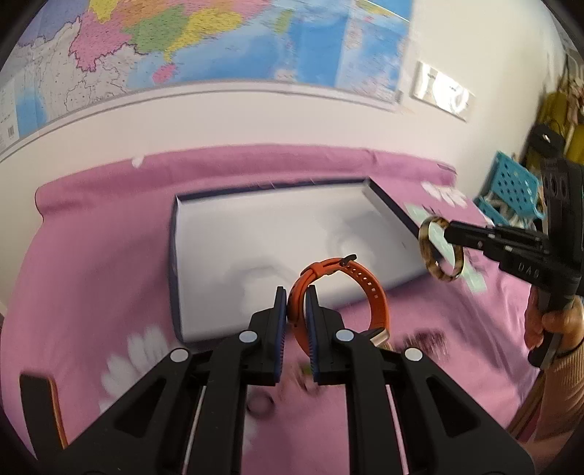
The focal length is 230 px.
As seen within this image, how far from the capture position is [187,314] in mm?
176

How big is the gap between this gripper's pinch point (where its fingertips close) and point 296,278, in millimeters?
96

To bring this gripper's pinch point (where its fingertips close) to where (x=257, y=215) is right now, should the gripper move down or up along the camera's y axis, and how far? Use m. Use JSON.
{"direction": "up", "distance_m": 0.061}

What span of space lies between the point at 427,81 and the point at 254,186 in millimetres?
426

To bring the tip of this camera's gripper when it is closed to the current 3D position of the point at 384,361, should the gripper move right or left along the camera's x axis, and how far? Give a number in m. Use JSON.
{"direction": "right", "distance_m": 0.032}

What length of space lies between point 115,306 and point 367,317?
0.25 meters

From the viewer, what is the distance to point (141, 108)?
0.24 m

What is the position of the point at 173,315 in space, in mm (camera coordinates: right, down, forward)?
(-92, 61, 145)

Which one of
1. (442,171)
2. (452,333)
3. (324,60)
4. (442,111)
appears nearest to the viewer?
(452,333)

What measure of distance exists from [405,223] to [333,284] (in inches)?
5.98

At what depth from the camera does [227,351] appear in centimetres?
6.4

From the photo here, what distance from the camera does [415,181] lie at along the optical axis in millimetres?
480

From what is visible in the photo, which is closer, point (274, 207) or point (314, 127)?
point (274, 207)

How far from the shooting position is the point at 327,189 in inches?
13.16

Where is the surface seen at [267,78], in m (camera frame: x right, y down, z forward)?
(-0.041, -0.242, 0.281)

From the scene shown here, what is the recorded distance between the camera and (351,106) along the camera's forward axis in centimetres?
35.2

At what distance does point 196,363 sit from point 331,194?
30.7cm

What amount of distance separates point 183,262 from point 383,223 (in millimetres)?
274

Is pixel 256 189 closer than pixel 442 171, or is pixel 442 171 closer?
pixel 256 189

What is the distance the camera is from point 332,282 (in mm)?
228

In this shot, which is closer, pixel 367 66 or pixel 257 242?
pixel 257 242

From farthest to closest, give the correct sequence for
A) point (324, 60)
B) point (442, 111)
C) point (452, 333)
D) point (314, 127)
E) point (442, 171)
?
1. point (442, 171)
2. point (442, 111)
3. point (314, 127)
4. point (324, 60)
5. point (452, 333)

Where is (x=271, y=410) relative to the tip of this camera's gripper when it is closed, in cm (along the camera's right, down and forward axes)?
(-1.7, 9.7, 0.0)

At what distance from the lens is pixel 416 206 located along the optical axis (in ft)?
1.20

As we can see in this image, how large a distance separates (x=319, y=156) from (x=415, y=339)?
1.073 feet

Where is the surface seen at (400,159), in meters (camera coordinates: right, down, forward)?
(0.240, -0.173, 0.447)

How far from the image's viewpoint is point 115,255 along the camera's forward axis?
19.8cm
